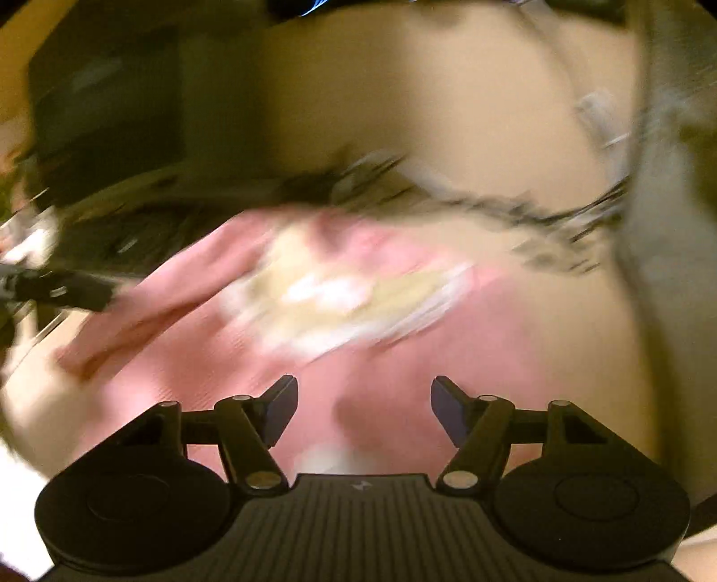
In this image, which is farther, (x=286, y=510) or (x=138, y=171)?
(x=138, y=171)

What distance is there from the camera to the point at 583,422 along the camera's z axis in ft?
0.23

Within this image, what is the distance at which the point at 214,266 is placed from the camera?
29.7 centimetres

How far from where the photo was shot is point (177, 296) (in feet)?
0.93

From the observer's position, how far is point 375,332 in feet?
0.84

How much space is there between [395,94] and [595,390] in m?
0.43

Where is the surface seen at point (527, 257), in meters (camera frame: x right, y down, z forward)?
(0.183, -0.058, 0.338)

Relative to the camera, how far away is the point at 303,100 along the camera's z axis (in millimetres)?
431

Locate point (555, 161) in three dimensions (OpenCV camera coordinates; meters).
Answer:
(0.262, -0.204, 0.368)

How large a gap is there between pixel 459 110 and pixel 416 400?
38.1 cm

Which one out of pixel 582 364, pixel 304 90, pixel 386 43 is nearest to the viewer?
pixel 582 364

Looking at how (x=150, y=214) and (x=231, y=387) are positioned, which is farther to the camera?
(x=150, y=214)

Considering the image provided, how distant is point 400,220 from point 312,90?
25.0 centimetres

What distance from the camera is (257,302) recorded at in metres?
0.29

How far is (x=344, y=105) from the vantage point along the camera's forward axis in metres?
0.42

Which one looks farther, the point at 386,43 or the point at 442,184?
the point at 442,184

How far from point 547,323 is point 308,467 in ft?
0.75

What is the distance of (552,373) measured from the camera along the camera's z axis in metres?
0.23

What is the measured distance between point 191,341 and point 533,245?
0.38 meters

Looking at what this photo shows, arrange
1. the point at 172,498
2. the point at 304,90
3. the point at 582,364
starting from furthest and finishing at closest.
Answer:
the point at 304,90 → the point at 582,364 → the point at 172,498

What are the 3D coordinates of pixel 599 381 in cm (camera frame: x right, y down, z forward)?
(18.8, 5.7, 21.2)

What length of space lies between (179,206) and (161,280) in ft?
0.66

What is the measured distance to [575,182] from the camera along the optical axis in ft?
1.21
